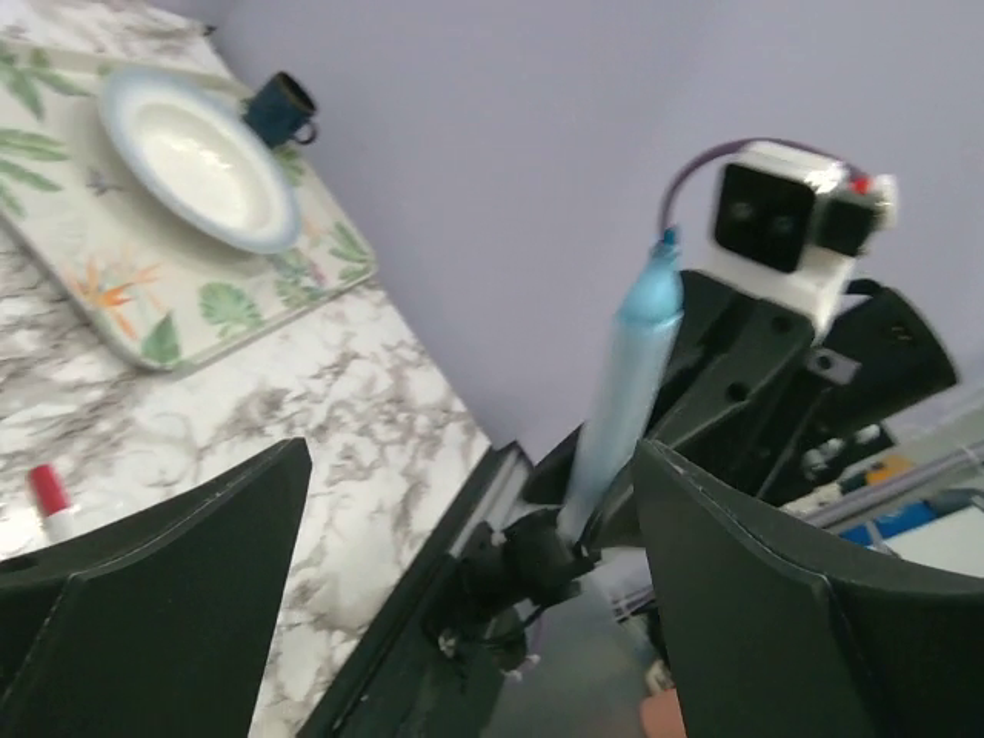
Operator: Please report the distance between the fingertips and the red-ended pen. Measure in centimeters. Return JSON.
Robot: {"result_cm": 32.9}
